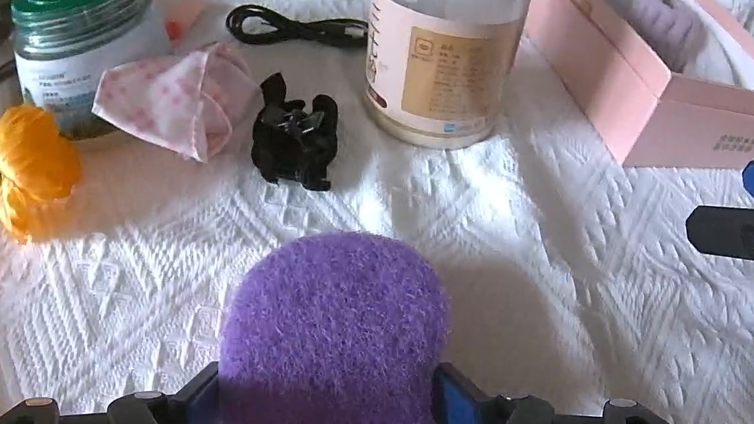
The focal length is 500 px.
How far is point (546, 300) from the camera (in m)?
0.174
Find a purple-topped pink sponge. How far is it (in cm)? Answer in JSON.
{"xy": [334, 339], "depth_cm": 12.8}
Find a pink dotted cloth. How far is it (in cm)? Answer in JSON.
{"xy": [181, 106], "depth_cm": 18.8}
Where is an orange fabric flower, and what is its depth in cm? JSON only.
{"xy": [28, 166], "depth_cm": 17.0}
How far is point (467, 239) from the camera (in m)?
0.190
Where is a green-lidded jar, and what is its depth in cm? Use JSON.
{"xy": [84, 32], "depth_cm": 17.2}
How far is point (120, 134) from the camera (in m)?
0.216
